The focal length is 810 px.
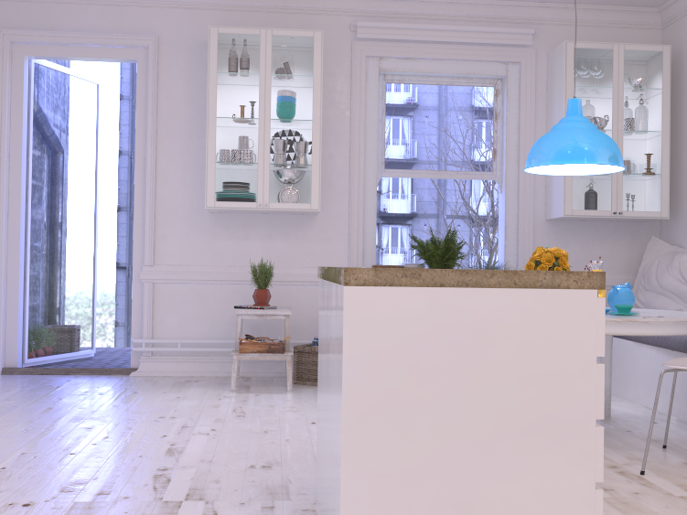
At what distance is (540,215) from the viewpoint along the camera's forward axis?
6380mm

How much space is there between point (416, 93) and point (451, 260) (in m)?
1.55

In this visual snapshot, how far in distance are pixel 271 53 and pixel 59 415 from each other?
289 cm

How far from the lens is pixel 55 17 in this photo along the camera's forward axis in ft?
19.9

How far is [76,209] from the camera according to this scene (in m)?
6.83

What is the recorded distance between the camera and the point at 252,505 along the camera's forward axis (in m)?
2.85

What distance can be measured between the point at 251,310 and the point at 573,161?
2.42 m

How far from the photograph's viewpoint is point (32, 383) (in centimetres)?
559

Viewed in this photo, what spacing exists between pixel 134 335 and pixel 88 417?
1.77 meters

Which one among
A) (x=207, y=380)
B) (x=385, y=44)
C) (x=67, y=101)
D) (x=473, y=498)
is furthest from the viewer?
(x=67, y=101)

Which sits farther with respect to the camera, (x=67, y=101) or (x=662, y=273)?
(x=67, y=101)

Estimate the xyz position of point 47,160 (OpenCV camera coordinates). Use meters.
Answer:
(-2.37, -0.78, 6.49)

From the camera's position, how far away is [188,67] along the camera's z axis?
6.15 meters

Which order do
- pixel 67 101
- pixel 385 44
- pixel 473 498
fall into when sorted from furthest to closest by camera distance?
pixel 67 101 > pixel 385 44 > pixel 473 498

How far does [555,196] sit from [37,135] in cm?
405

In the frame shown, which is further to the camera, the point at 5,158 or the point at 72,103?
the point at 72,103

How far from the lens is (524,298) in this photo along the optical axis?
2.00 metres

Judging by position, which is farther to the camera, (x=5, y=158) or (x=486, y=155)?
(x=486, y=155)

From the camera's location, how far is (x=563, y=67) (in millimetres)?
6041

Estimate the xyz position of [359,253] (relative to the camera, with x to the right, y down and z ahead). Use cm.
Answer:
(13, -3, 626)

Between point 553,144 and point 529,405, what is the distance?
2.72 m

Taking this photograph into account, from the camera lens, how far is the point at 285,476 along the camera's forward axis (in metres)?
3.26

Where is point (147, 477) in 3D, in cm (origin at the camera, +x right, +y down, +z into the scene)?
(-77, 87, 319)
